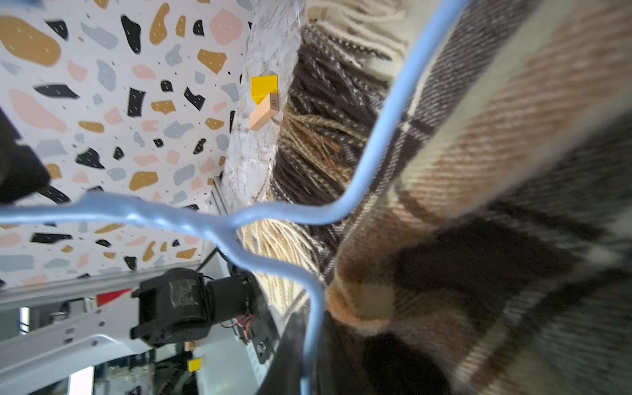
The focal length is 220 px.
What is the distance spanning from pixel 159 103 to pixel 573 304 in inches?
23.10

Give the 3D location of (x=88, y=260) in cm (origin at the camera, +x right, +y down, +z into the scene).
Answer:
(-53.5, 14.4, 53.1)

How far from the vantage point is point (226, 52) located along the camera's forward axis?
0.46 m

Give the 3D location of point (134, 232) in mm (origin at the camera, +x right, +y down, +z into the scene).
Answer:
(-444, 86, 554)

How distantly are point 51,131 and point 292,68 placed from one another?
44.9 centimetres

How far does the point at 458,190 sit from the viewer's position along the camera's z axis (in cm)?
6.6

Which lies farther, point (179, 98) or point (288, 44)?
point (179, 98)

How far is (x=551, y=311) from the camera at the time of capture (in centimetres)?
7.6

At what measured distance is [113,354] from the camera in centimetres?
27.1

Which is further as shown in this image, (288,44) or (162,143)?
(162,143)

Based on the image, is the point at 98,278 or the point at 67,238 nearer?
the point at 67,238

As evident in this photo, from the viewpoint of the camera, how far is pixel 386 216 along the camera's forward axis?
83 mm

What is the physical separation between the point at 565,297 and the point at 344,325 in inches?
3.11

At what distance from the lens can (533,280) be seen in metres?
0.08

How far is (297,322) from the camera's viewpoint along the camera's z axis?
8.4 centimetres

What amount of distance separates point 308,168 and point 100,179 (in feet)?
1.70

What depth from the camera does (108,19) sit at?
36.2cm

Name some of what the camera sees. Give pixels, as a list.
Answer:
- thin blue wire hanger [177, 216]
